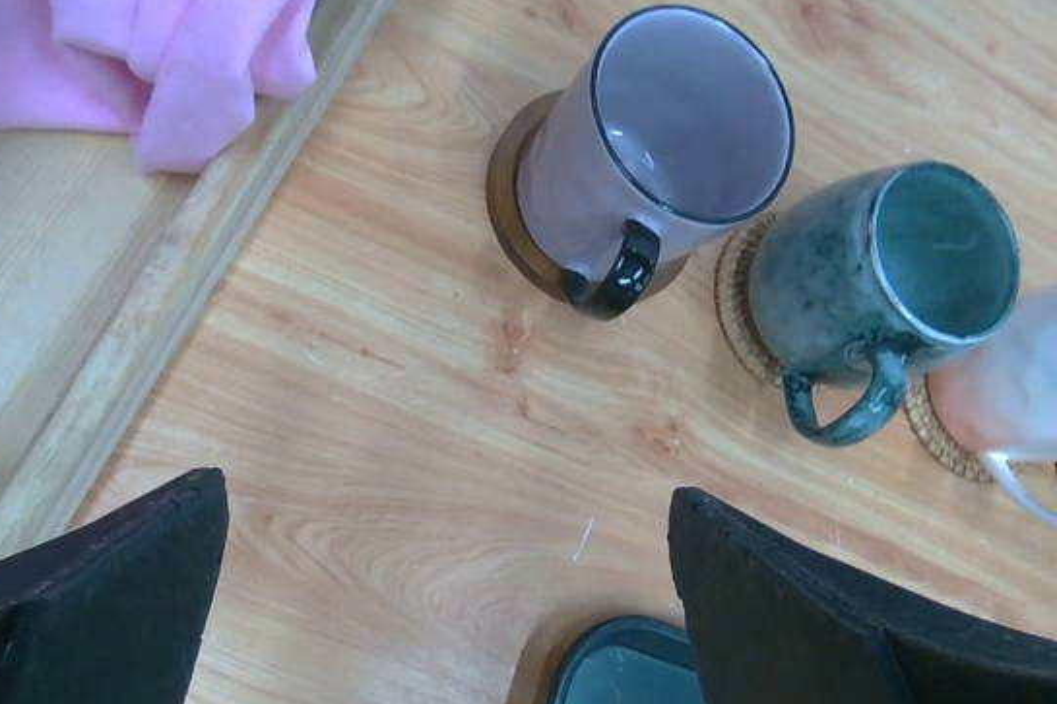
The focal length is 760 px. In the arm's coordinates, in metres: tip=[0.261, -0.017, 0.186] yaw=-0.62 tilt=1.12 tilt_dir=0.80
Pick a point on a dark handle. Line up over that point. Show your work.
Dark handle: pixel (606, 299)
Where the gripper would land: (325, 536)
Gap right in the image ≈ 0.088 m
Gap up in the image ≈ 0.088 m
Image right, in the arm's axes = (cos(yaw), sin(yaw)) = (cos(-0.62), sin(-0.62)) = (0.814, -0.581)
Image up, in the arm's axes = (-sin(yaw), cos(yaw)) = (0.581, 0.814)
Move = gap right × image right + gap up × image up = 0.088 × (0.814, -0.581) + 0.088 × (0.581, 0.814) = (0.123, 0.021) m
New position = tip + move = (0.261, -0.017) + (0.123, 0.021) = (0.384, 0.004) m
Length of the move = √(0.123² + 0.021²) = 0.125 m
Lined up already (within 0.02 m)? 0.125 ≥ 0.02, so no
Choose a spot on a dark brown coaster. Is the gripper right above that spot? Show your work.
Dark brown coaster: pixel (511, 146)
Where the gripper would land: (325, 536)
Gap right in the image ≈ 0.073 m
Gap up in the image ≈ 0.184 m
Image right, in the arm's axes = (cos(yaw), sin(yaw)) = (cos(-0.62), sin(-0.62)) = (0.814, -0.581)
Image up, in the arm's axes = (-sin(yaw), cos(yaw)) = (0.581, 0.814)
Move = gap right × image right + gap up × image up = 0.073 × (0.814, -0.581) + 0.184 × (0.581, 0.814) = (0.166, 0.107) m
New position = tip + move = (0.261, -0.017) + (0.166, 0.107) = (0.427, 0.090) m
Length of the move = √(0.166² + 0.107²) = 0.197 m
Lined up (within 0.02 m)? 0.197 ≥ 0.02, so no
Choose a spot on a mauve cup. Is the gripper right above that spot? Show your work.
Mauve cup: pixel (662, 150)
Where the gripper would land: (325, 536)
Gap right in the image ≈ 0.143 m
Gap up in the image ≈ 0.185 m
Image right, in the arm's axes = (cos(yaw), sin(yaw)) = (cos(-0.62), sin(-0.62)) = (0.814, -0.581)
Image up, in the arm's axes = (-sin(yaw), cos(yaw)) = (0.581, 0.814)
Move = gap right × image right + gap up × image up = 0.143 × (0.814, -0.581) + 0.185 × (0.581, 0.814) = (0.224, 0.068) m
New position = tip + move = (0.261, -0.017) + (0.224, 0.068) = (0.485, 0.051) m
Length of the move = √(0.224² + 0.068²) = 0.234 m
Lined up (within 0.02 m)? 0.234 ≥ 0.02, so no
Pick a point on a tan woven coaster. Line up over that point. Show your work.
Tan woven coaster: pixel (736, 256)
Where the gripper would land: (325, 536)
Gap right in the image ≈ 0.199 m
Gap up in the image ≈ 0.148 m
Image right, in the arm's axes = (cos(yaw), sin(yaw)) = (cos(-0.62), sin(-0.62)) = (0.814, -0.581)
Image up, in the arm's axes = (-sin(yaw), cos(yaw)) = (0.581, 0.814)
Move = gap right × image right + gap up × image up = 0.199 × (0.814, -0.581) + 0.148 × (0.581, 0.814) = (0.248, 0.005) m
New position = tip + move = (0.261, -0.017) + (0.248, 0.005) = (0.509, -0.012) m
Length of the move = √(0.248² + 0.005²) = 0.248 m
Lined up already (within 0.02 m)? 0.248 ≥ 0.02, so no
